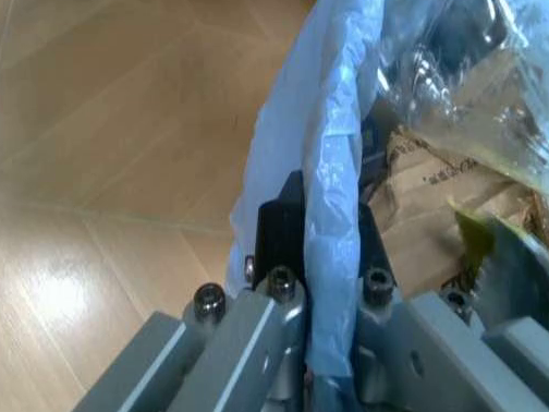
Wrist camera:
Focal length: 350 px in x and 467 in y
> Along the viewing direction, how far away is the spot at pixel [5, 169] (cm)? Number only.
71
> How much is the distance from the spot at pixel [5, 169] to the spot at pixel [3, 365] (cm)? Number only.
28
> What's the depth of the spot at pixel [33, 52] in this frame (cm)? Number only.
76
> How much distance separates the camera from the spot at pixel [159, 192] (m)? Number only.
0.79
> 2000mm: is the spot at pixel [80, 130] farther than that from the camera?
no
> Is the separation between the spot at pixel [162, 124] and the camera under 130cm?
yes
